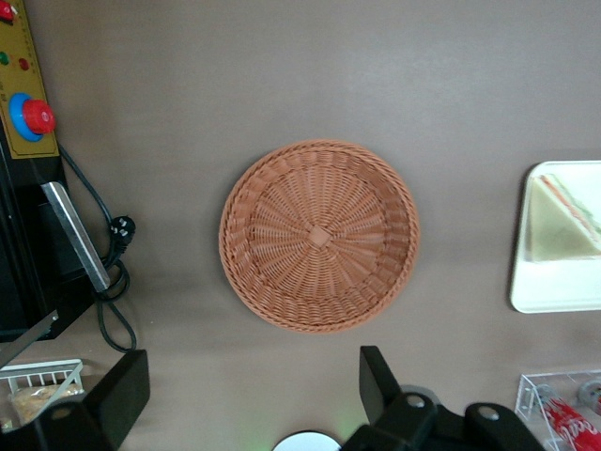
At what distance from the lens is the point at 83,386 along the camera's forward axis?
0.621 meters

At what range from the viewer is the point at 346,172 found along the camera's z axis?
547mm

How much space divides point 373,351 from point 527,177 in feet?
1.892

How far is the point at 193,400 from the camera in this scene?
2.117 ft

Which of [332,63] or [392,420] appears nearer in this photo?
[392,420]

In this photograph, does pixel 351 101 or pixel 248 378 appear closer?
pixel 351 101

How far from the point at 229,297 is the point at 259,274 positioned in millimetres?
71

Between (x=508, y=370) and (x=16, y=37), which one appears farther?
(x=508, y=370)

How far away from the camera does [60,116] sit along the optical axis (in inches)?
20.24

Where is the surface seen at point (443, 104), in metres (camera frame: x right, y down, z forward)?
(0.214, -0.191, 0.551)

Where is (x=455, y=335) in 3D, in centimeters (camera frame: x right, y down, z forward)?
(27.6, 19.0, 65.4)

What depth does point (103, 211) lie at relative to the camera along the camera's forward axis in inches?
21.42

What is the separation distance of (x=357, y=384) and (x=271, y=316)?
0.238 metres

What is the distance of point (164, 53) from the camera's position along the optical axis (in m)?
0.505

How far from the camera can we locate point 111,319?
1.948ft

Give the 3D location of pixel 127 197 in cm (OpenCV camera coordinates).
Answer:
(-26.6, -4.9, 54.9)

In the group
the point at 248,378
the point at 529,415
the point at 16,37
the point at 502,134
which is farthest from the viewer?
the point at 529,415

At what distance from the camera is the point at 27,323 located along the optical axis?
42.9cm

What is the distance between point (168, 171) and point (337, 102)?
0.272 m

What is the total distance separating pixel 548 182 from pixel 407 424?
24.86 inches

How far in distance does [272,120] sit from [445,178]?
0.286 meters

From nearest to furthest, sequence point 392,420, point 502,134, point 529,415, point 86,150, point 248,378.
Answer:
point 392,420
point 86,150
point 502,134
point 248,378
point 529,415

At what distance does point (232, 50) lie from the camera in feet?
1.674
